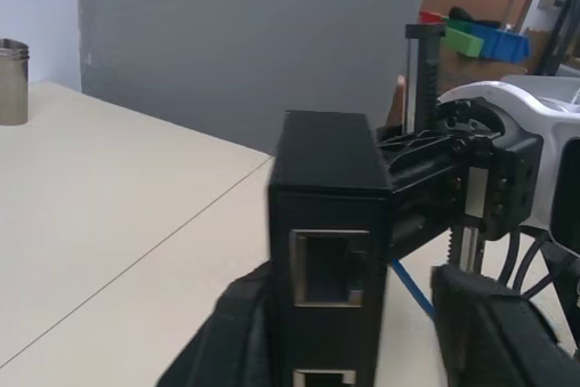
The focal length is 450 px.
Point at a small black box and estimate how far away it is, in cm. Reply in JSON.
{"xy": [331, 183], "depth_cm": 8.1}
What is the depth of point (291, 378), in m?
0.093
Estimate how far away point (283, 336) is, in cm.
8.9
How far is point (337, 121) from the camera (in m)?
0.118
